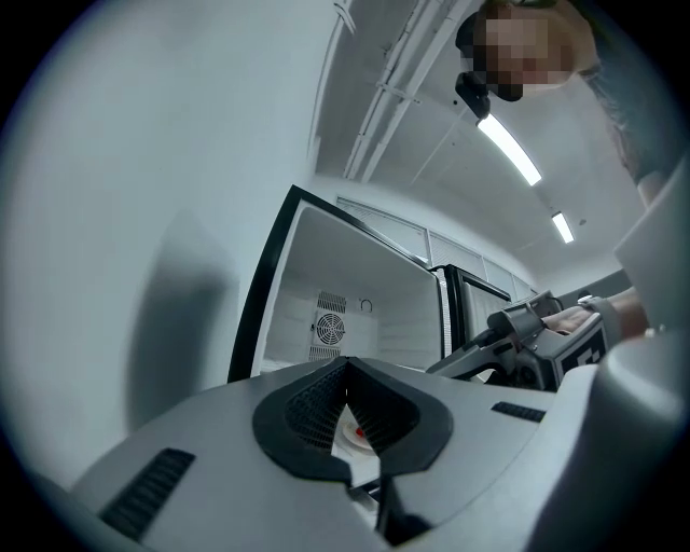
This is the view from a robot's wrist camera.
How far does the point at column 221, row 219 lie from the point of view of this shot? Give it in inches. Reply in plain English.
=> About 12.2 inches.
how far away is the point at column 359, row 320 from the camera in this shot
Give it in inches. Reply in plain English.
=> Roughly 19.2 inches.
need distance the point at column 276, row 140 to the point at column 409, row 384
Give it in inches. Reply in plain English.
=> Somewhere around 27.8 inches.
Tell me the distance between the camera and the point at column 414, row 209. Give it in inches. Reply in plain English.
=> Roughly 73.1 inches.
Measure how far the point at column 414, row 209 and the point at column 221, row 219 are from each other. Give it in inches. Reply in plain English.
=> I get 81.2 inches.
